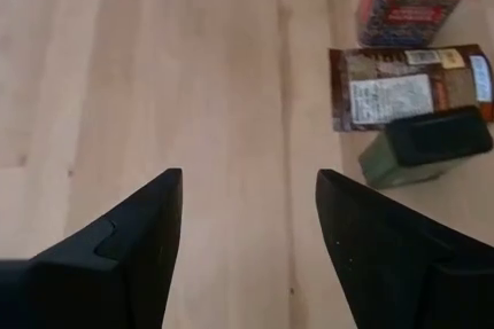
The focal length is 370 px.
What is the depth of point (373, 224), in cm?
7.4
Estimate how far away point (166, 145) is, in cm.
32.9
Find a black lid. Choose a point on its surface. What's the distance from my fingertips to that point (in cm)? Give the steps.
Where the fingertips would meet: at (248, 191), depth ≈ 11.0 cm
Black lid: at (442, 135), depth ≈ 22.1 cm
Ahead = object depth - fingertip depth = 22.1 - 11.0 = 11.1 cm
Right of the fingertips ≈ 12.7 cm
Down from the fingertips ≈ -1.3 cm
Distance = sqrt(ahead^2 + right^2 + down^2) = sqrt(11.1^2 + 12.7^2 + (-1.3)^2) = 16.9 cm
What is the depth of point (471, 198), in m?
0.282
